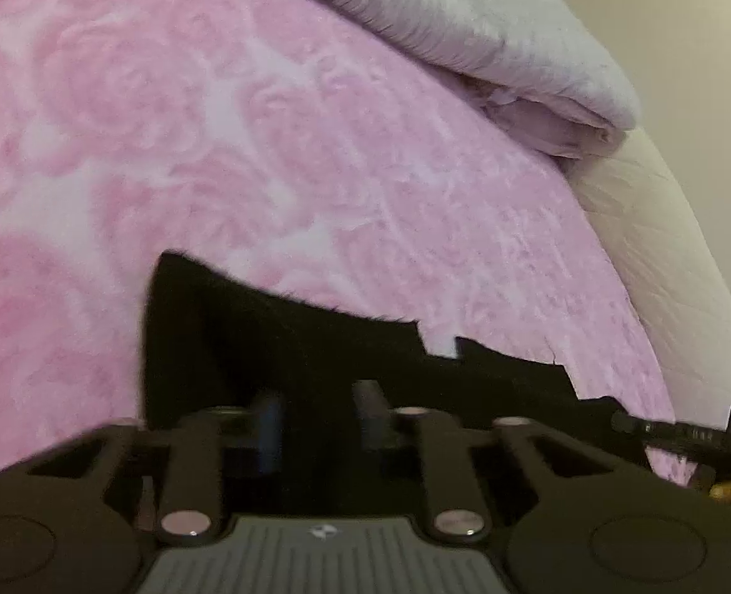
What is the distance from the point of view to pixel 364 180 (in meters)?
0.388

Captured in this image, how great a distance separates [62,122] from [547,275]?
2.032 feet

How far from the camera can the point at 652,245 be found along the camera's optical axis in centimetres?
102.6

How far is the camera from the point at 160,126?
243 mm

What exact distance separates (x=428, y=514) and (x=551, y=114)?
1120 millimetres

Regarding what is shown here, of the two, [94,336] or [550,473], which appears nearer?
[550,473]

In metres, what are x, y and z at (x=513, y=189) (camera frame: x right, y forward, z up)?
(0.248, 0.730, 0.175)

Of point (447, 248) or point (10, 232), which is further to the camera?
point (447, 248)

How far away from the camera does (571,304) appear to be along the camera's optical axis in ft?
2.180

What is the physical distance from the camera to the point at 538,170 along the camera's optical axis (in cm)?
94.7

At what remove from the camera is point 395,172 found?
44.2cm

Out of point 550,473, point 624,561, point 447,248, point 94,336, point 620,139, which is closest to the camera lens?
point 624,561

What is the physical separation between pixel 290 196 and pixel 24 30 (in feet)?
0.699

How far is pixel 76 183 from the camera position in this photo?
0.609 ft

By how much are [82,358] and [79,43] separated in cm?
20.7

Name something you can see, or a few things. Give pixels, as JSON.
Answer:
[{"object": "black garment", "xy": [307, 354]}]

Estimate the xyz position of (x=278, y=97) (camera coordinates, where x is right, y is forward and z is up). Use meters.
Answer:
(-0.070, 0.356, 0.166)

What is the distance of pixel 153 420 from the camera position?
16.2cm
